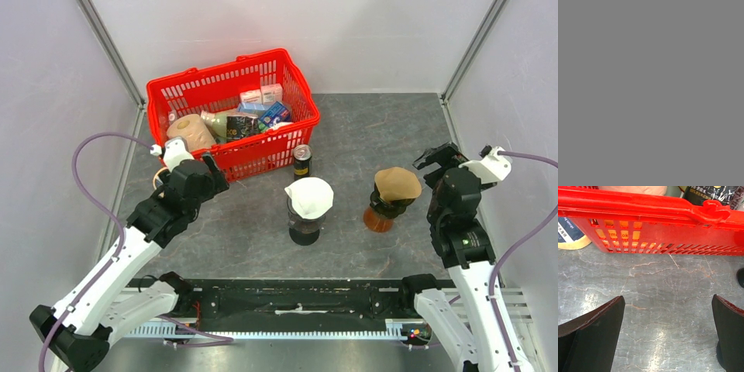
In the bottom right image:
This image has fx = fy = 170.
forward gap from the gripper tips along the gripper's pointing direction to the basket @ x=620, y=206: 3.8 cm.
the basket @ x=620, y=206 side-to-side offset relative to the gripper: Left: 3.5 cm.
